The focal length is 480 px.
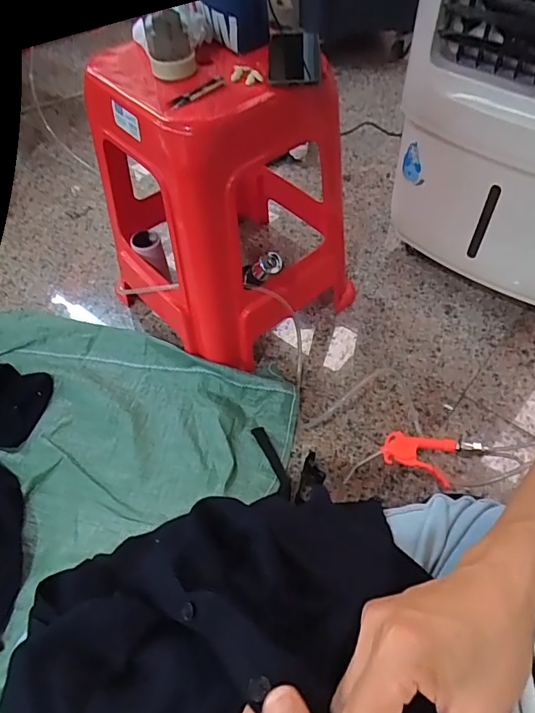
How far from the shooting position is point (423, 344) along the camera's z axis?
1016 mm

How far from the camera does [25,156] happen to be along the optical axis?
4.797 feet

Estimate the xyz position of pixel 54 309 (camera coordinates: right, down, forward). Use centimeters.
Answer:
(-48.4, -10.8, 109.2)

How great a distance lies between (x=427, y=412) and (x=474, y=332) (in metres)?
0.235

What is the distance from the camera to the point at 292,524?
0.424 m

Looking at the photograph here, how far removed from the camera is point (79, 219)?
4.143 ft

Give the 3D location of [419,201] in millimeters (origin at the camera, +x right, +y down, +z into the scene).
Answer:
(304, -310, 963)

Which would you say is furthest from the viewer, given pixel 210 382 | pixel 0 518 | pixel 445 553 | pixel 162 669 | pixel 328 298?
pixel 328 298

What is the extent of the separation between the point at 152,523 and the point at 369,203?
955 mm

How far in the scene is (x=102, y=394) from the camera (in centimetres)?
94.4

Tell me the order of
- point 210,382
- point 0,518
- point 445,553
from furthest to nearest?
point 210,382, point 0,518, point 445,553

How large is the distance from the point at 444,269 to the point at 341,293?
263 mm

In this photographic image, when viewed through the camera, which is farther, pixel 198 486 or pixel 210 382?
pixel 210 382

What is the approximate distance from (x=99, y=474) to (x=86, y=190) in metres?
0.839

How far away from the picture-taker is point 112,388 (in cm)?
95.6

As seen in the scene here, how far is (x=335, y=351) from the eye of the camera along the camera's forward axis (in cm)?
100.2

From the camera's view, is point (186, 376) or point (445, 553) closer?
point (445, 553)

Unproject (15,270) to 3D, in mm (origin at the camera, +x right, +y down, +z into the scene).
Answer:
(-610, -208, 1166)

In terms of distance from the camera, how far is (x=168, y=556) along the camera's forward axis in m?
0.332

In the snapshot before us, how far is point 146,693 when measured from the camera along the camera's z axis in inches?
11.24

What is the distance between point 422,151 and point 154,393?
0.691m

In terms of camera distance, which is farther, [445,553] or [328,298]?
[328,298]

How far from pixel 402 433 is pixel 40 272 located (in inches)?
35.79
